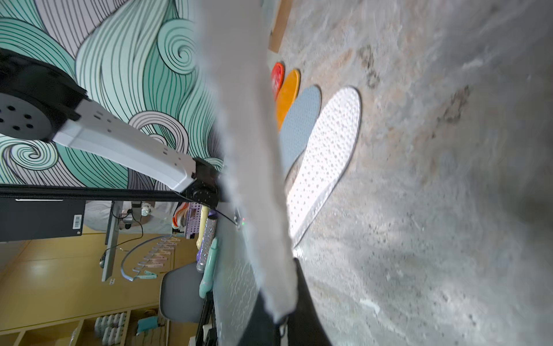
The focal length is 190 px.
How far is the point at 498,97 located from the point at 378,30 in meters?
0.126

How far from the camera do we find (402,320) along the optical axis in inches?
6.16

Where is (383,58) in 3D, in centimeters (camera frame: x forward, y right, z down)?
(19.3, 10.1, -10.5)

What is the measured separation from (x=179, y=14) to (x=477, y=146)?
2.326ft

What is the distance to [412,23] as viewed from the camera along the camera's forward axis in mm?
171

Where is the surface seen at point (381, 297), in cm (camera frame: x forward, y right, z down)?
(17.3, 8.9, 10.4)

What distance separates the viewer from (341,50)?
245mm

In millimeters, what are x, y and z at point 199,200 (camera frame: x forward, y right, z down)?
(455, -191, 64)

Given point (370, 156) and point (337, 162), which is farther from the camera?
point (337, 162)

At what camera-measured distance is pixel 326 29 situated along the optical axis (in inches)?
10.78

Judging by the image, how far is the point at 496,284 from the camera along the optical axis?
114 mm

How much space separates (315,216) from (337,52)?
0.657 feet

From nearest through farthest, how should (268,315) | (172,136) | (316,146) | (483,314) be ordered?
(268,315) → (483,314) → (316,146) → (172,136)

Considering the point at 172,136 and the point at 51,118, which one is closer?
the point at 51,118

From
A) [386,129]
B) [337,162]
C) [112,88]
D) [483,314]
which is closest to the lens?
[483,314]

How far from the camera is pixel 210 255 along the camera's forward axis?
0.740 meters

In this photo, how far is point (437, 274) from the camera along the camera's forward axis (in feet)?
0.458

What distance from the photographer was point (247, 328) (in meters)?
0.066

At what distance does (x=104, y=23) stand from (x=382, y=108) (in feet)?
2.331

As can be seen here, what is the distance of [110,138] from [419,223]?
43.5cm

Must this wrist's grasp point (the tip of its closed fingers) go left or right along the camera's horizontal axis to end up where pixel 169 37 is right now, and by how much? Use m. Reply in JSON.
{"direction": "left", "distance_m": 0.327}

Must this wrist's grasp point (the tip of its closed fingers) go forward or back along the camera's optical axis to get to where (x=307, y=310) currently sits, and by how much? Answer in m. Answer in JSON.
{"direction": "back", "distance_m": 0.025}

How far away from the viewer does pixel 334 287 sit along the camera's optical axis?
0.722ft

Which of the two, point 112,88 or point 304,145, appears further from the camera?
point 112,88

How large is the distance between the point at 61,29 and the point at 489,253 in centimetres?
86.0

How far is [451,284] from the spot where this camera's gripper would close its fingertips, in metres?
0.123

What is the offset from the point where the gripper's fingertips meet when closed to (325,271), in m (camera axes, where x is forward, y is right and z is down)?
(0.139, 0.053, 0.062)
